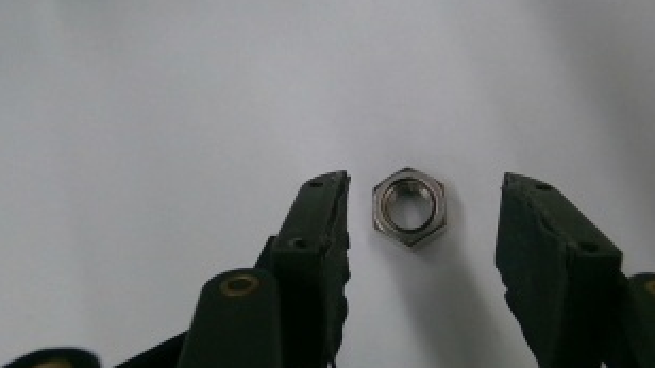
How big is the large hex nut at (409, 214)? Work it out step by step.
True size ≈ 2.1 cm
Opposite edges: (409, 169), (409, 245)
Size in the image = 245 - 169 = 76 px
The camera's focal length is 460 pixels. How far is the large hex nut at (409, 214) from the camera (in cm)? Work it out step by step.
Depth = focal length · true size / size in the image = 460 · 2.1 / 76 = 12.7 cm
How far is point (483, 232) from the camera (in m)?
0.136
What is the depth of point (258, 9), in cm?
17.0
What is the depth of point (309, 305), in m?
0.073
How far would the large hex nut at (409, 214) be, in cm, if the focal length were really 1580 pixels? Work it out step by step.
Depth = focal length · true size / size in the image = 1580 · 2.1 / 76 = 43.7 cm
